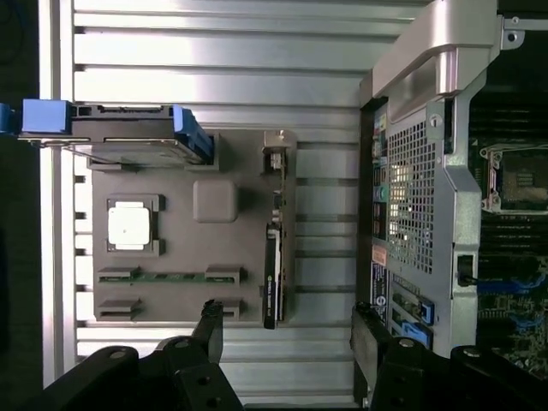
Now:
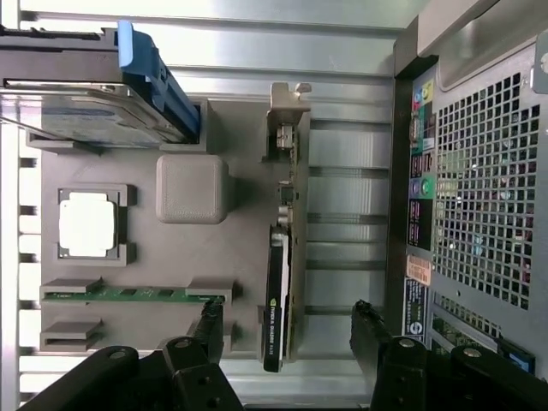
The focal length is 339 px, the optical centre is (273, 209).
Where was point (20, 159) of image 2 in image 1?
[74, 177]
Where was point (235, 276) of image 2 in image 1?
[241, 263]
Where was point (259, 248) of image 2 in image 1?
[258, 241]
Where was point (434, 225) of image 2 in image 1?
[387, 222]
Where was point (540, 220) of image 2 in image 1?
[436, 216]
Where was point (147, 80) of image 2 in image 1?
[187, 135]
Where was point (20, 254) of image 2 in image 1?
[75, 249]
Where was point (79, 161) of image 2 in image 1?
[120, 177]
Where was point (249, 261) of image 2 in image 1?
[252, 252]
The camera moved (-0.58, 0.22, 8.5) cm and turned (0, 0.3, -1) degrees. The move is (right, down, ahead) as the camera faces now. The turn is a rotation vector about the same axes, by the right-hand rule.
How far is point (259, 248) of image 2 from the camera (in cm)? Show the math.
In image 1: (258, 241)
Lens distortion: small
Without the rotation = (258, 241) rotated by (0, -0.3, 1) degrees = (256, 241)
Parallax in y = 241 − 248 = -7 px, too small to triangulate
Depth ≈ 28.2 cm
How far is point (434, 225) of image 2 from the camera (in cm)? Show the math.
In image 1: (387, 222)
Lens distortion: small
Without the rotation = (387, 222) rotated by (0, -0.3, 1) degrees = (385, 224)
Parallax in x = 385 − 434 = -49 px
Pixels from centre = 385 − 273 = 112 px
Depth = (focal length × move right − pixels from centre × move ahead) / parallax = (339 × (-0.58) − 112 × 8.5) / (-49) = (-196.62 − 952) / (-49) = -1148.62 / (-49) = 23.4 cm
